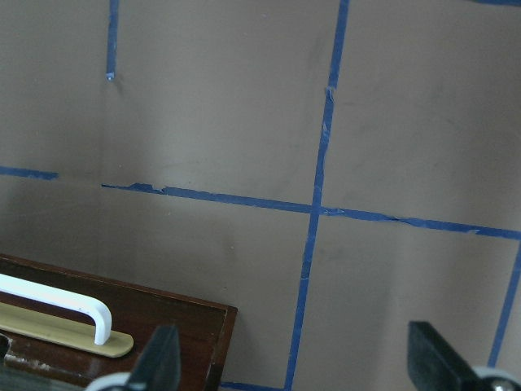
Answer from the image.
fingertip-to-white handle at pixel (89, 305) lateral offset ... 14.4 cm left.
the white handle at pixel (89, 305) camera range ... 28.9 cm.
